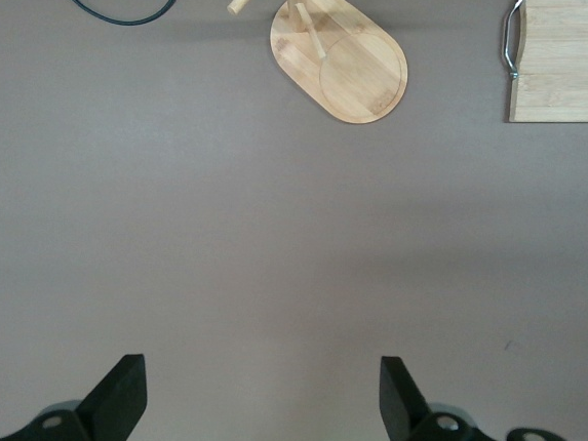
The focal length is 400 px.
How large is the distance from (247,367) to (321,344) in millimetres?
133

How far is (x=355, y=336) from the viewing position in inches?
25.98

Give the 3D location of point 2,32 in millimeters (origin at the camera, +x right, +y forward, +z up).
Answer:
(-443, 599, 286)

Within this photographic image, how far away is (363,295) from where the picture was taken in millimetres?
649

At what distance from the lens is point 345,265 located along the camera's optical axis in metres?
0.642

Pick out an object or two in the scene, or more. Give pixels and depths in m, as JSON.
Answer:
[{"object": "cutting board", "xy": [563, 51], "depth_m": 0.573}, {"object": "rack", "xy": [351, 66], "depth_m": 0.587}]

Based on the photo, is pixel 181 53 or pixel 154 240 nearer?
pixel 181 53

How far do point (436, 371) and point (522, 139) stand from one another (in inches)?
15.62

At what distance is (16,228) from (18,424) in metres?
0.363

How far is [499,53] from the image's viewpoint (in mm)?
590

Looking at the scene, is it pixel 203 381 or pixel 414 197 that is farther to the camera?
pixel 203 381

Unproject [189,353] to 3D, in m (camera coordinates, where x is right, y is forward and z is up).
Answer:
(-0.179, 0.670, -0.227)

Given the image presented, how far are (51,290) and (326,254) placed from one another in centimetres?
46.7

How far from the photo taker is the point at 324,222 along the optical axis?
63.3cm

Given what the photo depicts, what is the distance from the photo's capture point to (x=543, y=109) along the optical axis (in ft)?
1.919

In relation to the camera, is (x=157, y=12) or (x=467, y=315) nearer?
(x=157, y=12)

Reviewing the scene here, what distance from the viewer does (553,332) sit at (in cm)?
65.2

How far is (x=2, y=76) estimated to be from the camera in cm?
60.9
